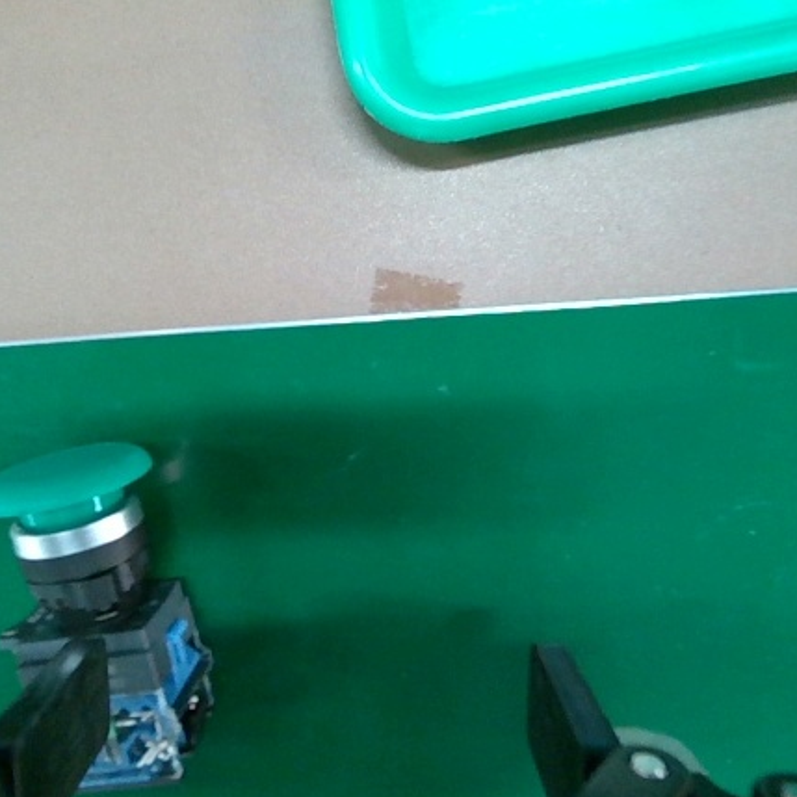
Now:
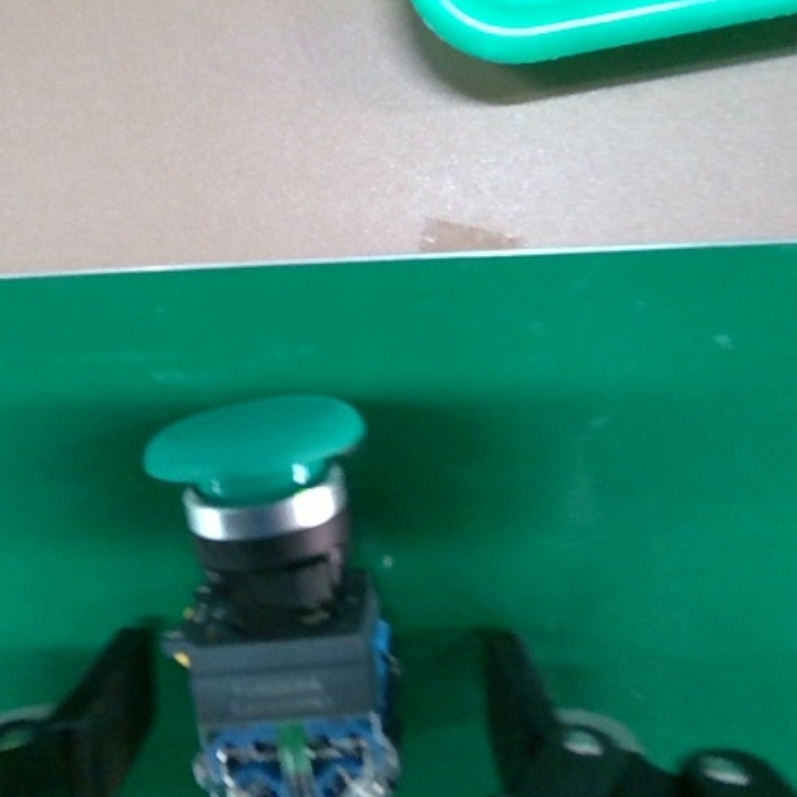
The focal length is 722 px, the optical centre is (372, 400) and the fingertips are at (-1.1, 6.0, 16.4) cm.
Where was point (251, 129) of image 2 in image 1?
[225, 196]
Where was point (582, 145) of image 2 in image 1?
[509, 203]
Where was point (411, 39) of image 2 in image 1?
[359, 116]
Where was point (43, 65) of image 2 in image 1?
[43, 147]
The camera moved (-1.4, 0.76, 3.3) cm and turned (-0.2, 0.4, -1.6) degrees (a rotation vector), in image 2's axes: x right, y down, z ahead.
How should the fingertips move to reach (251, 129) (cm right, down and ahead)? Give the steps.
Same point in image 1: (225, 196)
Lens distortion: small
With the camera's turn undone = (225, 196) rotated by (0.2, -0.4, 1.6) degrees = (225, 189)
Disparity in y = 189 - 129 = 60 px
Pixels from centre = 189 - 400 = -211 px
Depth = (focal length * move down - pixels from centre * move ahead) / disparity = (722 * 0.76 - (-211) * 3.3) / 60 = (548.72 - (-696.3)) / 60 = 1245.02 / 60 = 20.8 cm
Right of the camera = (x - centre x) * depth / focal length = (251 - 372) * 20.8 / 722 = -3.5 cm
Down from the camera = (y - centre y) * depth / focal length = (129 - 400) * 20.8 / 722 = -7.8 cm
Offset = (right, down, depth) - fingertips = (-3.5, -7.8, 20.8) - (-1.1, 6.0, 16.4) = (-2.4, -13.8, 4.4) cm
Between the fingers? no
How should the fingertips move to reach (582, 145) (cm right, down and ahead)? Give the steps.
Same point in image 1: (509, 203)
Lens distortion: small
With the camera's turn undone = (509, 203) rotated by (0.2, -0.4, 1.6) degrees = (509, 204)
Disparity in x = 509 - 582 = -73 px
Pixels from centre = 509 - 372 = 137 px
Depth = (focal length * move right - pixels from centre * move ahead) / disparity = (722 * (-1.4) - 137 * 3.3) / (-73) = (-1010.8 - 452.1) / (-73) = -1462.9 / (-73) = 20.0 cm
Right of the camera = (x - centre x) * depth / focal length = (582 - 372) * 20.0 / 722 = 5.8 cm
Down from the camera = (y - centre y) * depth / focal length = (145 - 400) * 20.0 / 722 = -7.1 cm
Offset = (right, down, depth) - fingertips = (5.8, -7.1, 20.0) - (-1.1, 6.0, 16.4) = (6.9, -13.1, 3.6) cm
Between the fingers? no
